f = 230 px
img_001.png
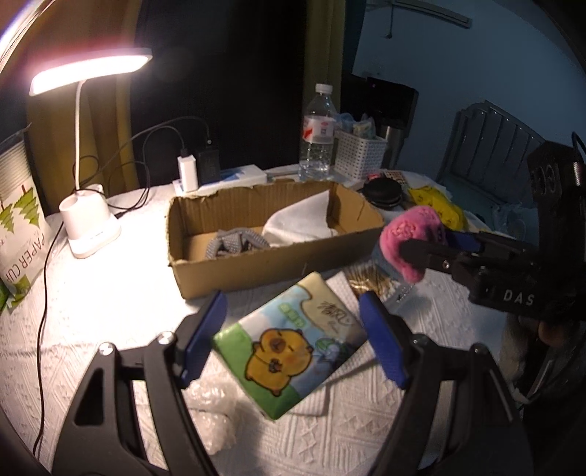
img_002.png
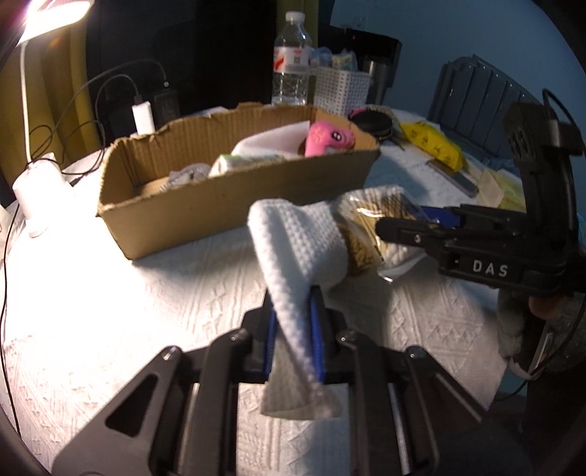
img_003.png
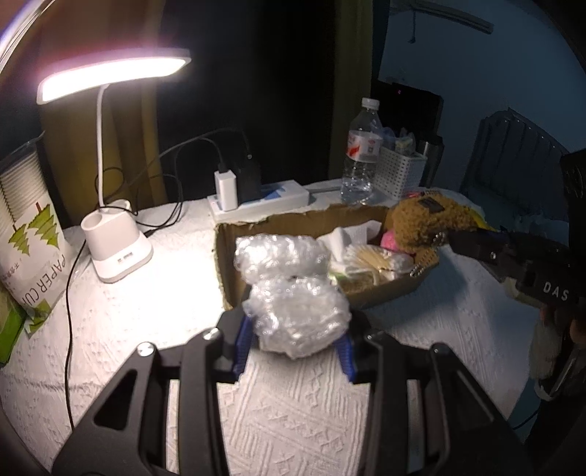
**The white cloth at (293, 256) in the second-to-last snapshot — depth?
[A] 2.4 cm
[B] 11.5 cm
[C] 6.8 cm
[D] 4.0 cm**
B

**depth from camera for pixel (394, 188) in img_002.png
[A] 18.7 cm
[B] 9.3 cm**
A

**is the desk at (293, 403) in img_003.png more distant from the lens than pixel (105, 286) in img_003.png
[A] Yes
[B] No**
B

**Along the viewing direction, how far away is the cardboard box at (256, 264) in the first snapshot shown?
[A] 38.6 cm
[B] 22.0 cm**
B

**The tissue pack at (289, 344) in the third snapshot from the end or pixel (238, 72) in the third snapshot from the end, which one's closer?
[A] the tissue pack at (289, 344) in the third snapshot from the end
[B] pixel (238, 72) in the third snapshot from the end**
A

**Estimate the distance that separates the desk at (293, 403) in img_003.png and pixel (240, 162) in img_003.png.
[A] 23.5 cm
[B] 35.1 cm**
B

